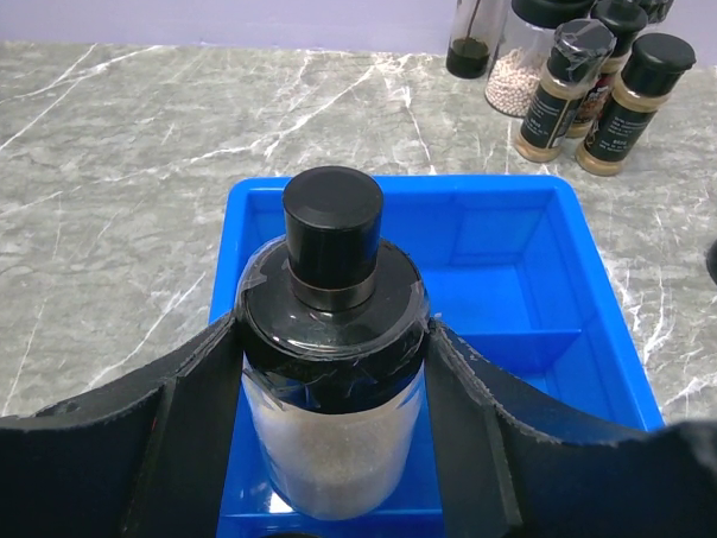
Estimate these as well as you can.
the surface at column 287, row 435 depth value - 15 centimetres
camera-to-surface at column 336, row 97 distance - 45 centimetres
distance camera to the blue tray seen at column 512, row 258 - 33 centimetres
